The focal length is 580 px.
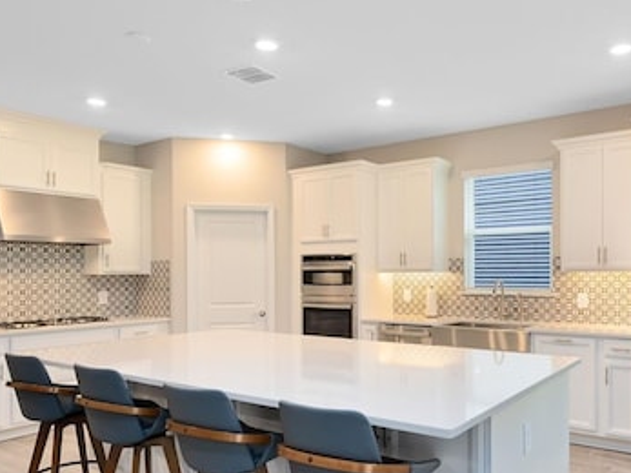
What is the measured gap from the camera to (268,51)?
146 inches

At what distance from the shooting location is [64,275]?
5919 millimetres

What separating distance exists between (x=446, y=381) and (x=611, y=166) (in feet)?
9.37

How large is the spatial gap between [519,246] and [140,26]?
11.6 feet

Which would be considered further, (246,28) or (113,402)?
(246,28)

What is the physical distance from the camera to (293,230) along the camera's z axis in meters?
6.06

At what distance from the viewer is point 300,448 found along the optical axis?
1.89 meters

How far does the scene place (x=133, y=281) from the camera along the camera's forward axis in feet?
21.1

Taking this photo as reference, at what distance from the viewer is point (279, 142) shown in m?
6.12

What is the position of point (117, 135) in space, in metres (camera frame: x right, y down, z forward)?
(-1.90, -0.97, 6.03)

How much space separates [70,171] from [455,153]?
11.6ft

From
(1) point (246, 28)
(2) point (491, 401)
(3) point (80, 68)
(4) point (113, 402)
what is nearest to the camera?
(2) point (491, 401)

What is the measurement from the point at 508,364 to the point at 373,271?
10.1 feet

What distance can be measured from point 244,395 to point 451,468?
0.82 m

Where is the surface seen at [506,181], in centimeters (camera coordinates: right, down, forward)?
(178, -51, 529)

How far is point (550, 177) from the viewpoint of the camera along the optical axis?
499 centimetres

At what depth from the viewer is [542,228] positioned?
501 cm

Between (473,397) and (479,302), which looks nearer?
(473,397)

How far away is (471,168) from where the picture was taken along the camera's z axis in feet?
17.9

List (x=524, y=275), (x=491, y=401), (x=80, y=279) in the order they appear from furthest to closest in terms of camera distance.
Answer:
1. (x=80, y=279)
2. (x=524, y=275)
3. (x=491, y=401)

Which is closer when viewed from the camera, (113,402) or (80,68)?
(113,402)

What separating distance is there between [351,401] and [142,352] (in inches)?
68.5

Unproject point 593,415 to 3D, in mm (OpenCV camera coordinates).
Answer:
(2068, 1332, 4072)
